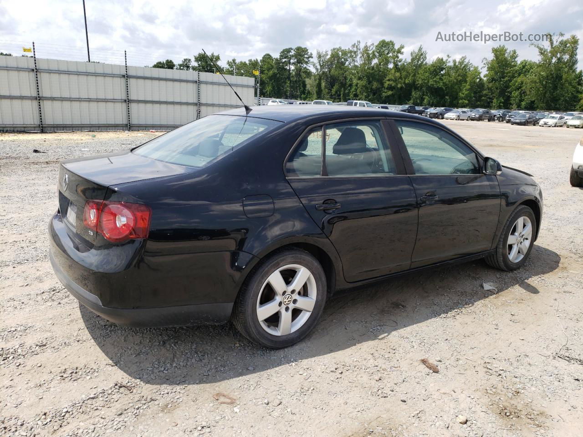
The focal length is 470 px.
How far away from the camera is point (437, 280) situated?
15.4ft

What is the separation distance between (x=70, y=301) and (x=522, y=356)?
3.49 meters

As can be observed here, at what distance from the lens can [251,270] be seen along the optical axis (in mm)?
3002

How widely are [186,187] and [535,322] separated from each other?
3047mm

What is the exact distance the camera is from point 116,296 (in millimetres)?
2699

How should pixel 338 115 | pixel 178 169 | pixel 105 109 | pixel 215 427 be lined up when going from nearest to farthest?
pixel 215 427 < pixel 178 169 < pixel 338 115 < pixel 105 109

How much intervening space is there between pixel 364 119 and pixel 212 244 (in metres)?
1.71

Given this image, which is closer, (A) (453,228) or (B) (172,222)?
(B) (172,222)

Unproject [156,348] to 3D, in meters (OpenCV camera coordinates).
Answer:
(-0.92, 0.89, 3.20)

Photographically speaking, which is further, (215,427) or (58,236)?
(58,236)

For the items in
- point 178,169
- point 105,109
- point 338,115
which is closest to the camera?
point 178,169

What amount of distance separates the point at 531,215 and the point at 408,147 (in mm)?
1998

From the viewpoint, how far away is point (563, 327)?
3803 mm

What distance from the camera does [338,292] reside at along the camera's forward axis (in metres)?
3.59

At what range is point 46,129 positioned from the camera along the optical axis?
19.4m

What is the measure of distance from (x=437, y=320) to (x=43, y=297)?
3250mm

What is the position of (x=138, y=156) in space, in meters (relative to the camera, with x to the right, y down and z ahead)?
(-1.20, -0.49, 3.66)

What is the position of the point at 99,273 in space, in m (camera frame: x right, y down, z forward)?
(-1.11, 0.32, 2.71)

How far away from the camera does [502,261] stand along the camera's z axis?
4809 millimetres

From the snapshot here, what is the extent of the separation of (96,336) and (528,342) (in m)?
3.18

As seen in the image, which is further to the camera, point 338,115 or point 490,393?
point 338,115

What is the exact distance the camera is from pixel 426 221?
385cm

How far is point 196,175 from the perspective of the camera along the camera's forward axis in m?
2.89
